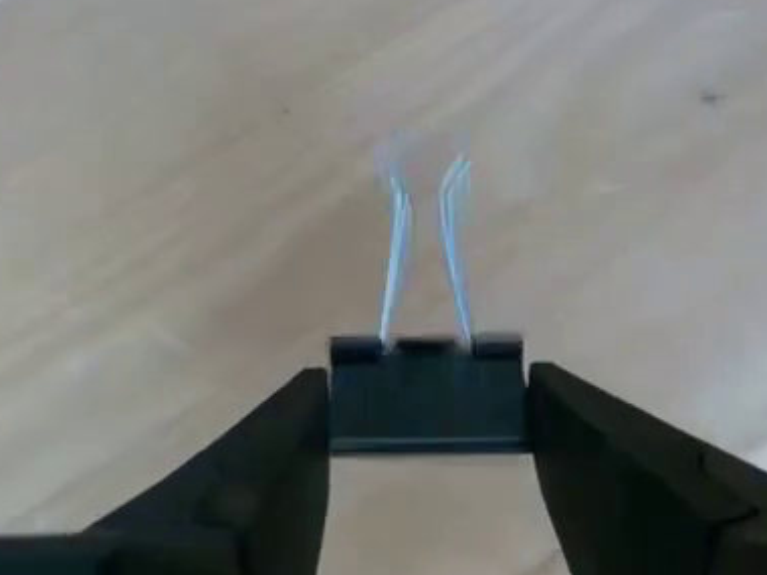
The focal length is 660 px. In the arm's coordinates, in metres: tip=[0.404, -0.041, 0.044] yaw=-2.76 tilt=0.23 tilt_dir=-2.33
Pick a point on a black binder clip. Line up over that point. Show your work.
Black binder clip: at (424, 398)
Going straight down, the gripper lands at: (422, 386)
Error right in the image ≈ -0.003 m
Error up in the image ≈ 0.002 m
Image right, in the arm's axes = (cos(yaw), sin(yaw)) = (cos(-2.76), sin(-2.76)) = (-0.928, -0.372)
Image up, in the arm's axes = (-sin(yaw), cos(yaw)) = (0.372, -0.928)
Move = error right · image right + error up · image up = -0.003 · (-0.928, -0.372) + 0.002 · (0.372, -0.928) = (0.004, -0.001) m
Target = tip + move = (0.404, -0.041) + (0.004, -0.001) = (0.408, -0.042) m
Distance to move = √(0.004² + (-0.001)²) = 0.004 m
Lined up to begin with (within 0.02 m)? 0.004 < 0.02, so yes
